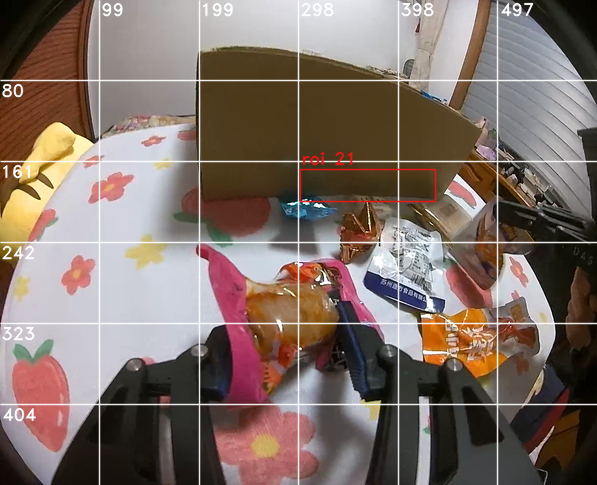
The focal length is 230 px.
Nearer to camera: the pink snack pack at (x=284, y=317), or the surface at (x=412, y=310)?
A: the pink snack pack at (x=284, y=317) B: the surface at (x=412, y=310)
A
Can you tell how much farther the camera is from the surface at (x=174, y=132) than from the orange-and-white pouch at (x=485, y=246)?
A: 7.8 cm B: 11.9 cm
B
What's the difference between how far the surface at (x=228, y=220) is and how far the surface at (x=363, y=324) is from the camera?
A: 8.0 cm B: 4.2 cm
A
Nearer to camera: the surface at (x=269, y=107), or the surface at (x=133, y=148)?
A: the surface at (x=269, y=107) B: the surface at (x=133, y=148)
A
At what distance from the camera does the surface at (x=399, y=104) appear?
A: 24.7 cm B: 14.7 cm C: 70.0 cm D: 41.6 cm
B
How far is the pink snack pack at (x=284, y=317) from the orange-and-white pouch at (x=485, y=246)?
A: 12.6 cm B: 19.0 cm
B
